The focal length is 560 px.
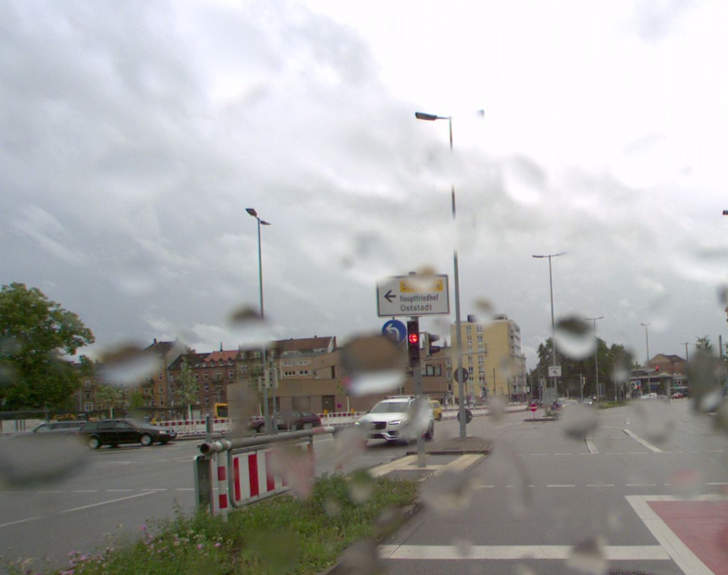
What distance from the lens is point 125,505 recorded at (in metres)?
9.82

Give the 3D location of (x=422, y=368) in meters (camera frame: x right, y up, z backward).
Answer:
(6.73, -8.99, -65.10)

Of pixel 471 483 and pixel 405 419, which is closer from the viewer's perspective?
pixel 471 483

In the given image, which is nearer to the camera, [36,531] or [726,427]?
[36,531]

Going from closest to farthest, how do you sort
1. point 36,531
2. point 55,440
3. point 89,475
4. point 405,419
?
point 36,531 < point 89,475 < point 405,419 < point 55,440

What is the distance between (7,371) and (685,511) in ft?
325

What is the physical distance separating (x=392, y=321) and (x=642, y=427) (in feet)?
56.5

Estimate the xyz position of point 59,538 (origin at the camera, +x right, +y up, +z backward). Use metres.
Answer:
(-3.49, -3.00, -7.51)

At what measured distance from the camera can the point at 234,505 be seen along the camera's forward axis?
21.8 feet

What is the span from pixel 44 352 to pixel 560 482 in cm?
9324

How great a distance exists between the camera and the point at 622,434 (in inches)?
795

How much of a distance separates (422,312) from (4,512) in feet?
26.7

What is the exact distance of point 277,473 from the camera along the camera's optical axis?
25.4ft

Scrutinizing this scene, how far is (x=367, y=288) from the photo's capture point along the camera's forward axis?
13.8 m

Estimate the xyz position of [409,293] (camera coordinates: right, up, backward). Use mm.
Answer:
(1156, -141, -13678)

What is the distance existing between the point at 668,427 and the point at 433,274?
17.0 metres

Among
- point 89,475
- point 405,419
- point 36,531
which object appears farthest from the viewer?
point 405,419

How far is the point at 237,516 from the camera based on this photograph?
6431mm

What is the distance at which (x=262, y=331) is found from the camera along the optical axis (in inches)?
1369

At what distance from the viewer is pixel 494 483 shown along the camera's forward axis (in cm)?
982

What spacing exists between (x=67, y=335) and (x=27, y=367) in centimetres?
693

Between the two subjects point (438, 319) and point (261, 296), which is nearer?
point (438, 319)

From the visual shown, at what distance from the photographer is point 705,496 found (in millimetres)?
7034
